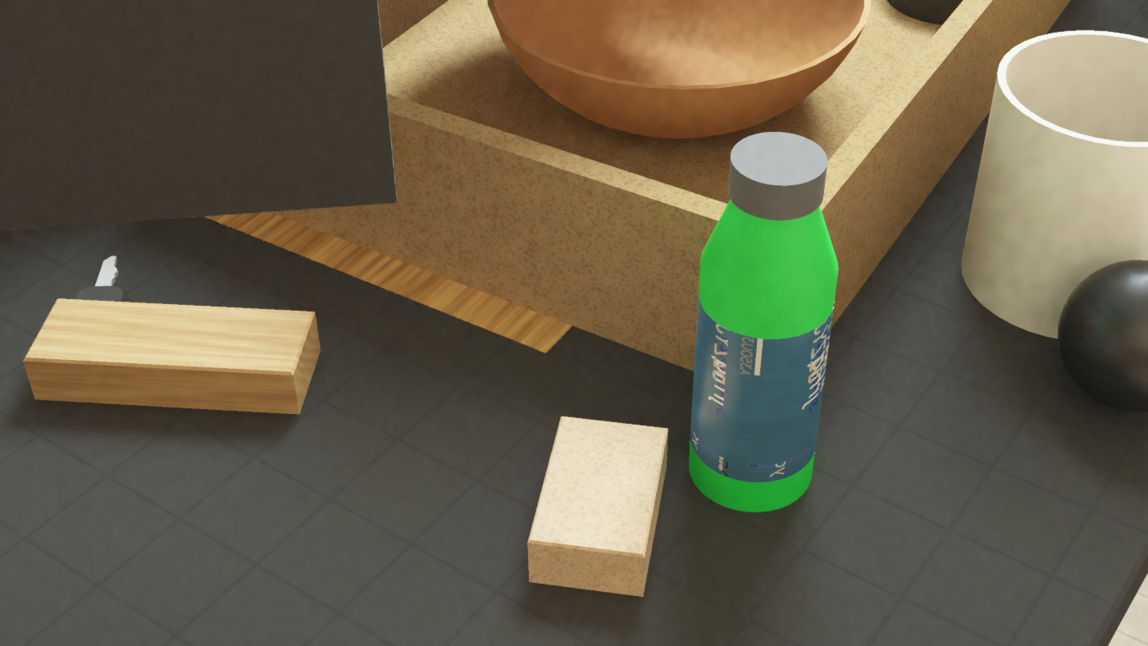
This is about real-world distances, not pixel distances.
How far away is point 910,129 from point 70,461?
0.35m

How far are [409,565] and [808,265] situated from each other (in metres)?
0.17

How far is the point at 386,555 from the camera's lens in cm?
53.4

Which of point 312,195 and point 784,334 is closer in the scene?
point 312,195

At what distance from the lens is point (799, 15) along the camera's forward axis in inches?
30.37

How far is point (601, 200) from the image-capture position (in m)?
0.58

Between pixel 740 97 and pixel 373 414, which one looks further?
pixel 740 97

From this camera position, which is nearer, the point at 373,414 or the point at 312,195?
the point at 312,195

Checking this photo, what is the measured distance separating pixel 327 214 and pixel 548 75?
115mm

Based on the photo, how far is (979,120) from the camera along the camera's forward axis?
2.425 ft

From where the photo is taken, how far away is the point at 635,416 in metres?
0.59

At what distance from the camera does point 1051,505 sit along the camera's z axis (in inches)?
21.64

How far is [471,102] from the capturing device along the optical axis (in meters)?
0.76

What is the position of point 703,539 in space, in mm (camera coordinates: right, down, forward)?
(45, 75, 538)

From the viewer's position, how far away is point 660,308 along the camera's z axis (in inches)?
23.48

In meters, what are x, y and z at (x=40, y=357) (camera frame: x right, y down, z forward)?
(-0.201, 0.013, 0.582)

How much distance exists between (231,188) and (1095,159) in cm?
31.3
